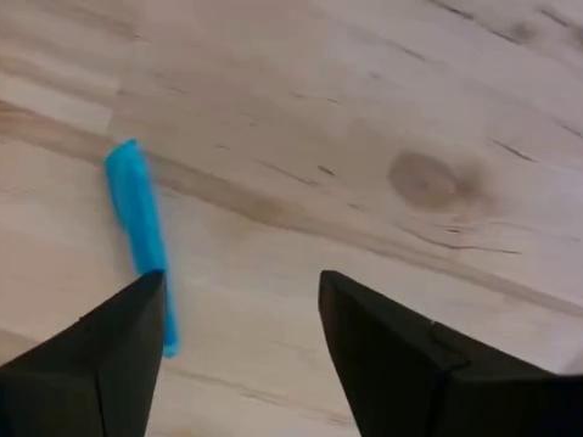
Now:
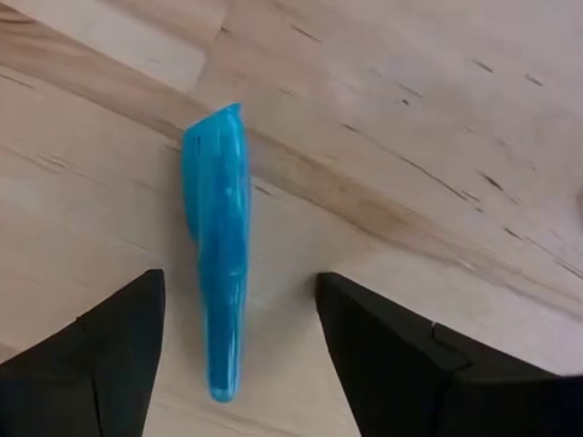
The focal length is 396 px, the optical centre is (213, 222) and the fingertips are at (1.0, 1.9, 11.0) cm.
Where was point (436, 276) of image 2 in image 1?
[311, 244]
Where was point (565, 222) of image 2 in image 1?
[389, 195]
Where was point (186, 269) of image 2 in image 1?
[124, 254]
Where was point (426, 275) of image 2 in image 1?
[303, 244]
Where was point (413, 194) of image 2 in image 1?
[275, 186]
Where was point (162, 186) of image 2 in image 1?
[99, 199]
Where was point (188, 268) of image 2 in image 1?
[124, 253]
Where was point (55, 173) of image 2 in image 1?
[23, 197]
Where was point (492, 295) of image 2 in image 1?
[357, 254]
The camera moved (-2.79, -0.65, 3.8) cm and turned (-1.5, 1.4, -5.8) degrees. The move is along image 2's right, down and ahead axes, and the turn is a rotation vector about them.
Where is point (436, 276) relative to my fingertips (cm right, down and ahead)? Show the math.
In image 1: (311, 244)
Lens distortion: small
With the camera's turn undone = (311, 244) rotated by (1.5, -1.4, 5.8) degrees = (298, 243)
Shift in x = 298 − 436 = -138 px
Pixels from centre = 298 − 213 = 85 px
Depth = (focal length × move right − pixels from centre × move ahead) ÷ shift = (396 × (-2.79) − 85 × 3.8) ÷ (-138) = (-1104.84 − 323) ÷ (-138) = -1427.84 ÷ (-138) = 10.3 cm
Right of the camera = (x − centre x) × depth ÷ focal length = (436 − 213) × 10.3 ÷ 396 = 5.8 cm
Down from the camera = (y − centre y) × depth ÷ focal length = (276 − 222) × 10.3 ÷ 396 = 1.4 cm
From the fingertips = (right, down, depth) − fingertips = (5.8, 1.4, 10.3) − (1.0, 1.9, 11.0) = (4.8, -0.5, -0.7) cm
If I closed now, would that point be between the fingertips? maybe
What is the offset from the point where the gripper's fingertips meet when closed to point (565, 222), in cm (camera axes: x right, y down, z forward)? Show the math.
In image 1: (389, 195)
Lens distortion: small
With the camera's turn undone = (389, 195) rotated by (1.5, -1.4, 5.8) degrees = (380, 202)
Shift in x = 380 − 565 = -185 px
Pixels from centre = 380 − 213 = 167 px
Depth = (focal length × move right − pixels from centre × move ahead) ÷ shift = (396 × (-2.79) − 167 × 3.8) ÷ (-185) = (-1104.84 − 634.6) ÷ (-185) = -1739.44 ÷ (-185) = 9.4 cm
Right of the camera = (x − centre x) × depth ÷ focal length = (565 − 213) × 9.4 ÷ 396 = 8.4 cm
Down from the camera = (y − centre y) × depth ÷ focal length = (222 − 222) × 9.4 ÷ 396 = 0.0 cm
From the fingertips = (right, down, depth) − fingertips = (8.4, 0.0, 9.4) − (1.0, 1.9, 11.0) = (7.4, -1.9, -1.6) cm
If I closed now, would that point be between the fingertips? no
